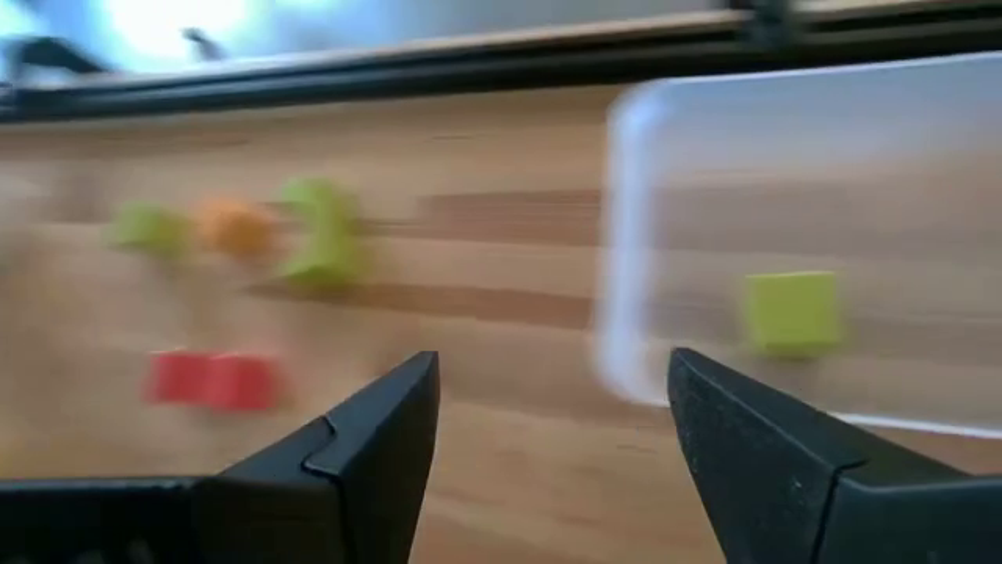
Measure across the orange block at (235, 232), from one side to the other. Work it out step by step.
Actual size: about 3.9 cm
Opposite edges: (235, 199), (235, 257)
Apparent size = 257 - 199 = 58 px
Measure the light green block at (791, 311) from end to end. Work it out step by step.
Actual size: about 3.3 cm
Opposite edges: (790, 273), (794, 355)
Apparent size = sqrt((794 - 790)^2 + (355 - 273)^2) = 82 px
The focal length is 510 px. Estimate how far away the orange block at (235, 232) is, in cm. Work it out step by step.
Depth = focal length * actual size / apparent size = 510 * 3.9 / 58 = 34.3 cm
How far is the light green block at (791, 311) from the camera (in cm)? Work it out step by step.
Depth = focal length * actual size / apparent size = 510 * 3.3 / 82 = 20.5 cm
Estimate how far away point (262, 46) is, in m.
0.392
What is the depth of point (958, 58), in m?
0.234
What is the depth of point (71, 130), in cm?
44.8
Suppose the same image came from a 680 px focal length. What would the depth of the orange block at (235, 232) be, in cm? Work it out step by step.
Depth = focal length * actual size / apparent size = 680 * 3.9 / 58 = 45.7 cm
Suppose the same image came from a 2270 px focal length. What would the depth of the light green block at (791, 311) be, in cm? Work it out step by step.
Depth = focal length * actual size / apparent size = 2270 * 3.3 / 82 = 91.4 cm
